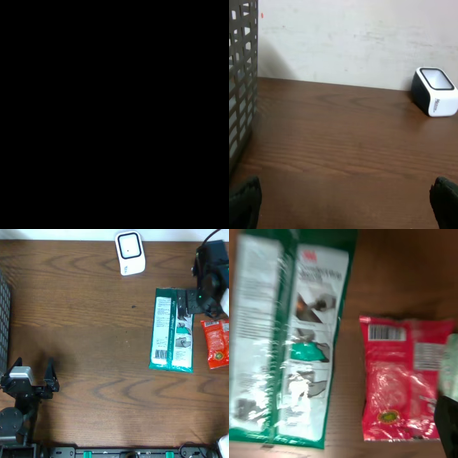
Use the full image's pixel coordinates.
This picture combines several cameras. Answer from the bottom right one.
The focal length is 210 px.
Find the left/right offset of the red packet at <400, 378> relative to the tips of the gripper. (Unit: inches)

Just about 3.5 inches right.

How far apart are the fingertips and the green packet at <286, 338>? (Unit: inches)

It measures 6.5 inches.

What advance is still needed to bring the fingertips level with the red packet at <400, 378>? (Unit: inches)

About 5.3 inches, forward only.

